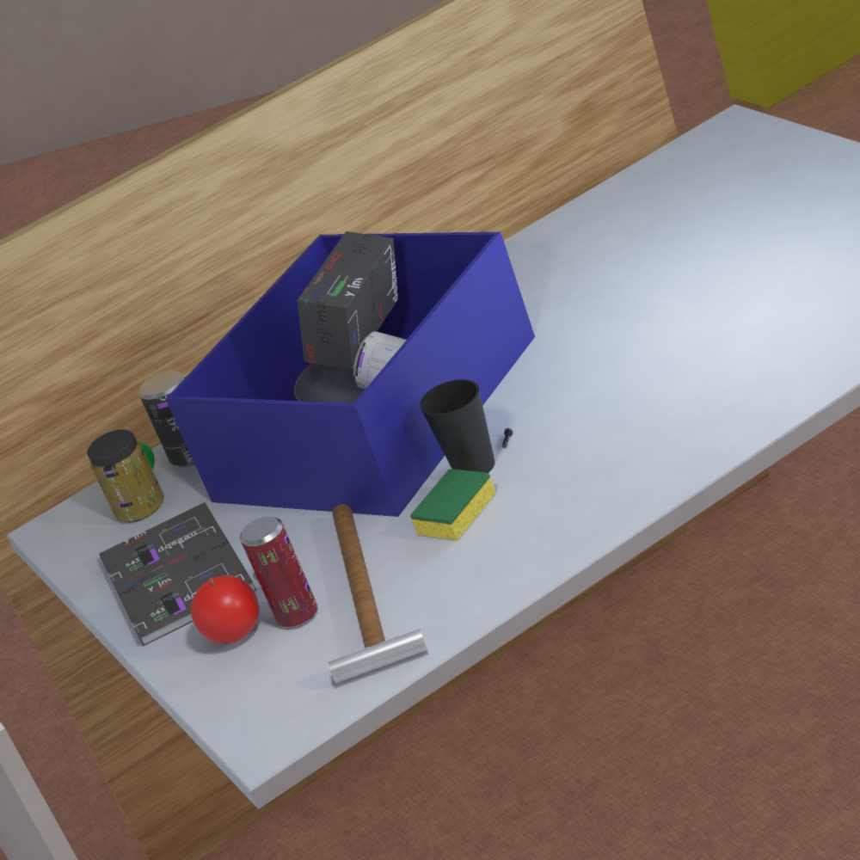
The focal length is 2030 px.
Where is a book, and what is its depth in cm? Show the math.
Position in the image: (169, 570)
Edge pixels: (121, 599), (231, 545)
Apparent size = √((231 - 121)² + (599 - 545)²) = 123 px
True size ≈ 15.4 cm
Depth = focal length × true size / apparent size = 2030 × 15.4 / 123 = 254.2 cm
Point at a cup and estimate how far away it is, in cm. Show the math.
Position in the image: (459, 425)
Edge pixels: (446, 382), (465, 469)
Apparent size = √((465 - 446)² + (469 - 382)²) = 89 px
True size ≈ 11.3 cm
Depth = focal length × true size / apparent size = 2030 × 11.3 / 89 = 257.7 cm
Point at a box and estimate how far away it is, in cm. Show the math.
Position in the image: (347, 299)
Edge pixels: (307, 361), (387, 237)
Apparent size = √((387 - 307)² + (361 - 237)²) = 148 px
True size ≈ 20.0 cm
Depth = focal length × true size / apparent size = 2030 × 20.0 / 148 = 274.3 cm
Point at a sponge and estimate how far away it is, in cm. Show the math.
Position in the image: (452, 504)
Edge pixels: (427, 535), (478, 472)
Apparent size = √((478 - 427)² + (535 - 472)²) = 81 px
True size ≈ 10.3 cm
Depth = focal length × true size / apparent size = 2030 × 10.3 / 81 = 258.1 cm
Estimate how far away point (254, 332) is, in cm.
275.6
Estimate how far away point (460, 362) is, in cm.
264.8
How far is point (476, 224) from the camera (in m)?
3.29
